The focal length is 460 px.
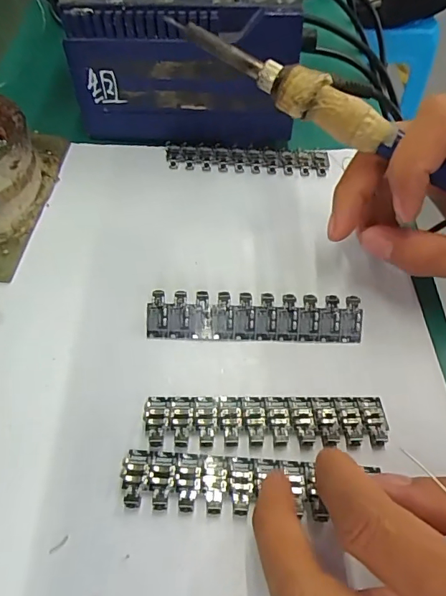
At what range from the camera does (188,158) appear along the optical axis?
31.2 cm

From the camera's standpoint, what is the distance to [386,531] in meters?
0.13

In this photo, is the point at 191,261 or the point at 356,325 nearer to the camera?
the point at 356,325

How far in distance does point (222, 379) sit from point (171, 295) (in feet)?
0.16

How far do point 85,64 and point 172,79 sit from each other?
5.2 cm

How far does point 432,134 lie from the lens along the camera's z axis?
0.19 meters

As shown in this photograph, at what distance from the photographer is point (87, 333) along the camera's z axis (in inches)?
9.27

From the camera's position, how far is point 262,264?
27.2 cm

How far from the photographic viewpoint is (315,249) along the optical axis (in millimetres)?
277

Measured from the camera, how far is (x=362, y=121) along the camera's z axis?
8.17 inches

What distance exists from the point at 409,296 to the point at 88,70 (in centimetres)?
23.2

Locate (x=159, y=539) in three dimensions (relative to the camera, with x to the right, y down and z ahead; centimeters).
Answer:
(-2.5, 9.6, 18.4)

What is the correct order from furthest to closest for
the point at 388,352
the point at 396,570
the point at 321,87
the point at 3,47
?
the point at 3,47 > the point at 388,352 > the point at 321,87 > the point at 396,570

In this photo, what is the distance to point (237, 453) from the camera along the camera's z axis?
0.20 m

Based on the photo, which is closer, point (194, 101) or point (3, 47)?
point (194, 101)

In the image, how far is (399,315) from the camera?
250mm

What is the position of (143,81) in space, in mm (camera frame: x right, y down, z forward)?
(-49, -133, 284)

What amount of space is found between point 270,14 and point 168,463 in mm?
238

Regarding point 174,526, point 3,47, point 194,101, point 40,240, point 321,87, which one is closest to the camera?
point 174,526

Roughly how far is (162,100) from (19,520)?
0.803 feet

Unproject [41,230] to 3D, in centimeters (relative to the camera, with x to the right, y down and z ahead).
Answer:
(-10.5, -3.9, 26.8)
